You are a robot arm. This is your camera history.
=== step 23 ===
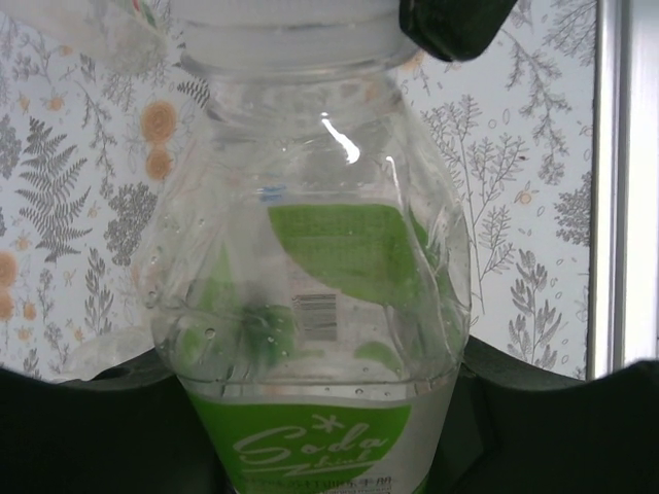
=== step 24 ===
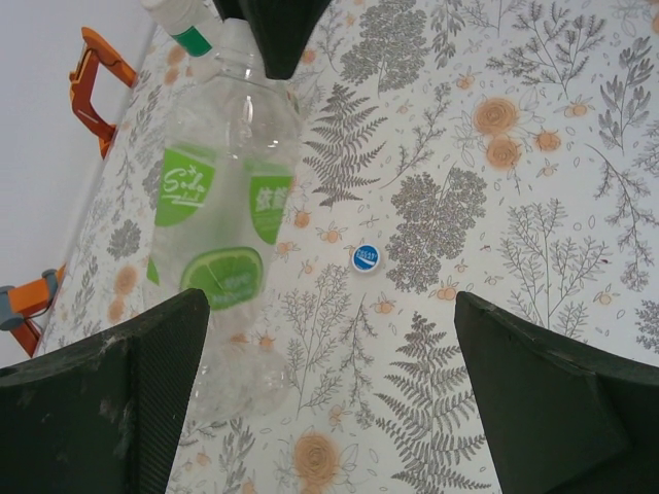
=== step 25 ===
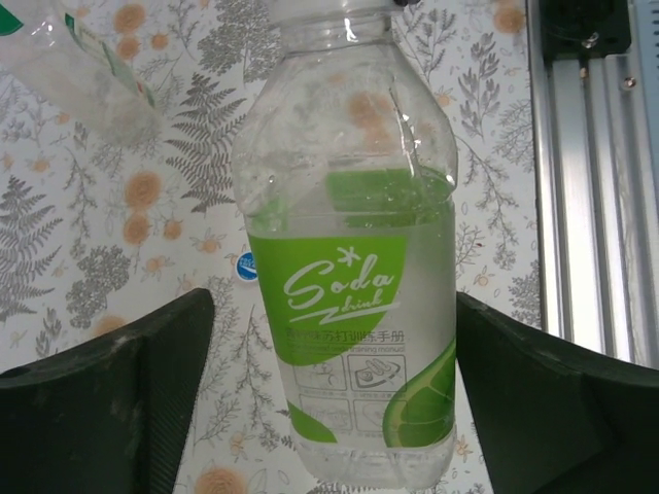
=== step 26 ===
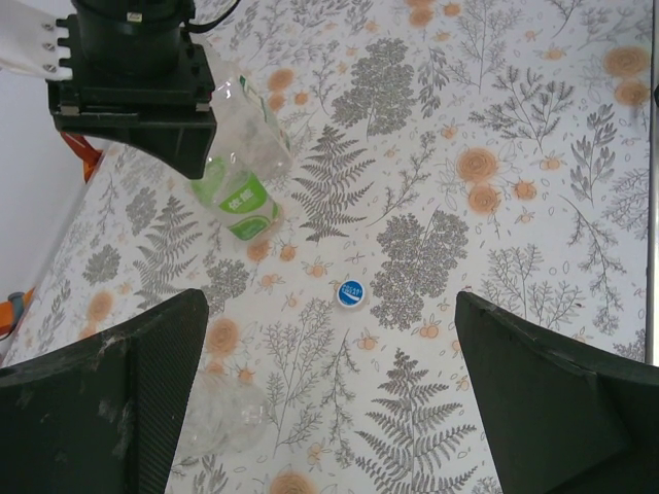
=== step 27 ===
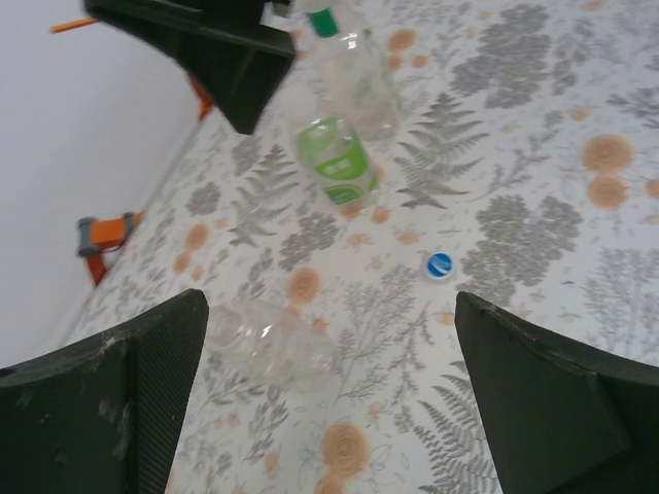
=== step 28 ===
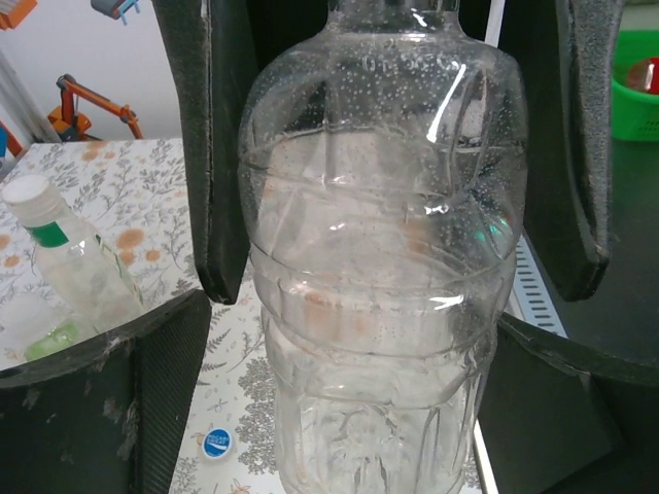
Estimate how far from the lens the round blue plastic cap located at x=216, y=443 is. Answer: 14.9 inches
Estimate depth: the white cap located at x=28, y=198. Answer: 13.3 inches
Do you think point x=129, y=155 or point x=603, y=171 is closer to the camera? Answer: point x=603, y=171
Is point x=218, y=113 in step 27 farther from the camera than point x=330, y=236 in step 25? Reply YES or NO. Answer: YES
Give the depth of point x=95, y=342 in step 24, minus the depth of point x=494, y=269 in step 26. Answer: -11.2 inches
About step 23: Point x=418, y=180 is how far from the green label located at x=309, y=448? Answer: 11.2 inches
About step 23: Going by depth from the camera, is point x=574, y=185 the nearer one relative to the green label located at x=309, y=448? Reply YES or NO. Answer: NO
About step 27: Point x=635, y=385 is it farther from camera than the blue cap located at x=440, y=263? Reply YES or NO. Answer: NO
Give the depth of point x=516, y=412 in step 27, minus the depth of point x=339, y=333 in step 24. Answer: -11.4 inches
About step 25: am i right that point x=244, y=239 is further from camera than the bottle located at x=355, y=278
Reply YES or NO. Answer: YES
